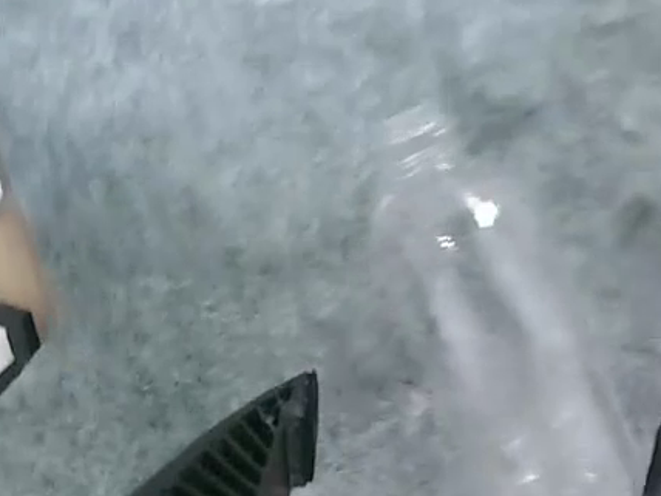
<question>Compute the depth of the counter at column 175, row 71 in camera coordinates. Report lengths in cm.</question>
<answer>Close to 18.5 centimeters.</answer>
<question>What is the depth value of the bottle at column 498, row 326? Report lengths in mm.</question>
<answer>I'd say 193 millimeters.</answer>
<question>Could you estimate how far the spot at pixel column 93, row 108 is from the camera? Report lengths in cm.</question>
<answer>About 18.6 centimeters from the camera.</answer>
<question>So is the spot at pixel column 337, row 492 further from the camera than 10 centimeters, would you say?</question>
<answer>yes</answer>
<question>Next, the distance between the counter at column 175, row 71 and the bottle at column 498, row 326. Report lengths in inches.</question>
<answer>It comes to 4.3 inches.</answer>
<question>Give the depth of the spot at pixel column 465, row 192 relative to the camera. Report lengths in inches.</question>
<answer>Estimated at 7.4 inches.</answer>
